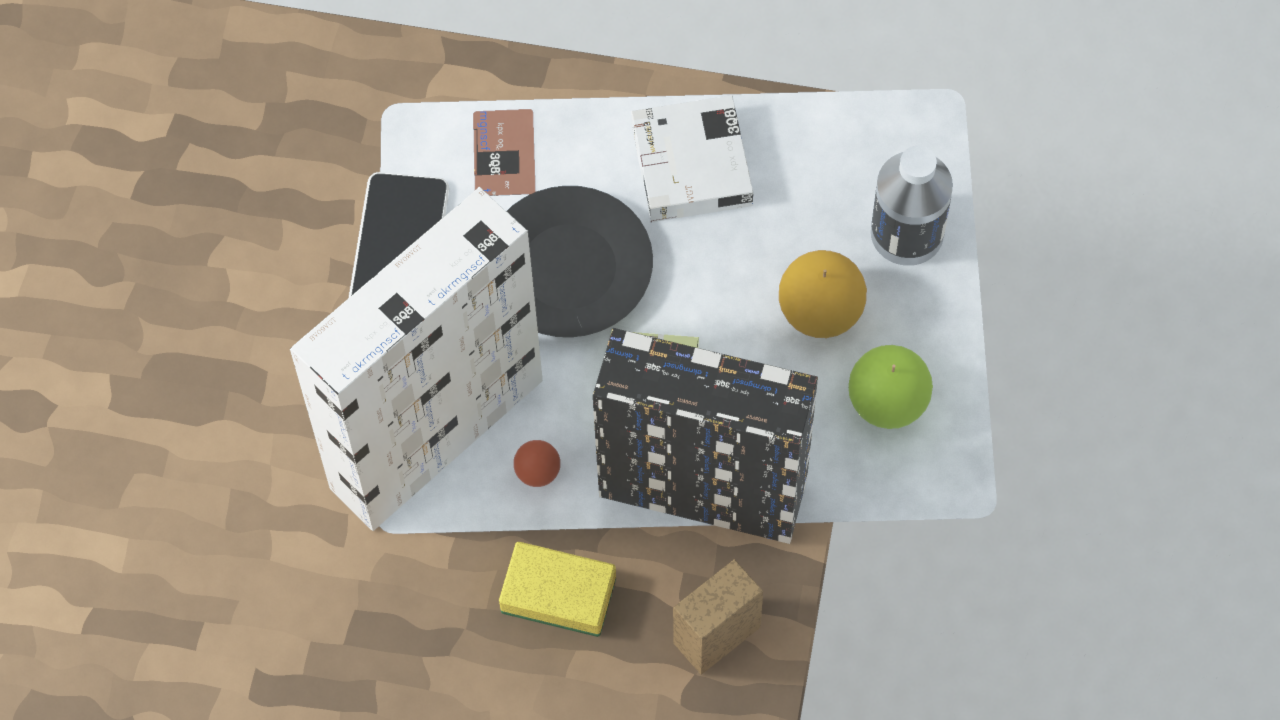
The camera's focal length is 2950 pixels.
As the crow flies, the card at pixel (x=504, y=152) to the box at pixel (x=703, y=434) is 0.44m.
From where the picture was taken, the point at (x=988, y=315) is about 3.59m away.
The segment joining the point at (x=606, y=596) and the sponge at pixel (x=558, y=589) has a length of 0.04m.
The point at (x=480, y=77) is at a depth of 2.66m.
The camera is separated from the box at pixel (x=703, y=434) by 2.31m.
